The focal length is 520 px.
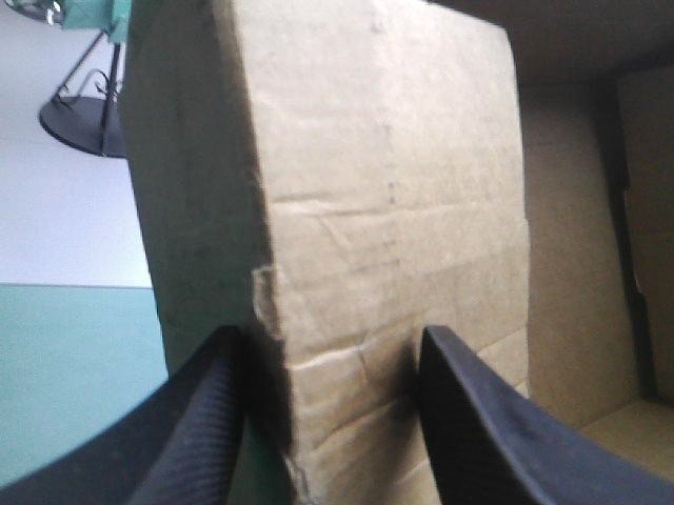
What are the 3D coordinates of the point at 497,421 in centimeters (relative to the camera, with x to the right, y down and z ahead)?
(2.4, 2.9, 7.8)

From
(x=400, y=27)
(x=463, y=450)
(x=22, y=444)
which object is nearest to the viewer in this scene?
(x=463, y=450)

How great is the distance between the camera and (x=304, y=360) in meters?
0.102

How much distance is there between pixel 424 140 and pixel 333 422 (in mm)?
71

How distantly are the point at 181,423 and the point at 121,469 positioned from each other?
0.041 feet

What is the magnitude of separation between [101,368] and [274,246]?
16.52 inches

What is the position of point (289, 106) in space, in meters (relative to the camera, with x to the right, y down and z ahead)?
(-0.009, -0.023, 0.101)

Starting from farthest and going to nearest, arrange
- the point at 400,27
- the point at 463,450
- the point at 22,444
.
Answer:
the point at 22,444, the point at 400,27, the point at 463,450

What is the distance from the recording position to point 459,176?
0.144 m

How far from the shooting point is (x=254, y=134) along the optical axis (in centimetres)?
9.5

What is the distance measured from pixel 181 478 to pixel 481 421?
0.143ft

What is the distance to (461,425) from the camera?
88 mm

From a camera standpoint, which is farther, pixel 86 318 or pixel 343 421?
pixel 86 318

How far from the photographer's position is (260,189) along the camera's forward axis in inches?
3.78

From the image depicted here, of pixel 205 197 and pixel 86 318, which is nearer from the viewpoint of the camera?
pixel 205 197

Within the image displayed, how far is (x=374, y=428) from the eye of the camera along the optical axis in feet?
0.377

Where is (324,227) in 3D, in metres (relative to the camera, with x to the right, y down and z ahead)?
(-0.002, 0.000, 0.106)

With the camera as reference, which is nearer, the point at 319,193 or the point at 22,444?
the point at 319,193

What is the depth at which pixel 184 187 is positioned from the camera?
0.432ft

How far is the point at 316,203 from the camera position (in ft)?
0.345

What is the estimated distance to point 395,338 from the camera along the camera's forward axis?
0.121m

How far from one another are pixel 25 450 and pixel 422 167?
1.269ft
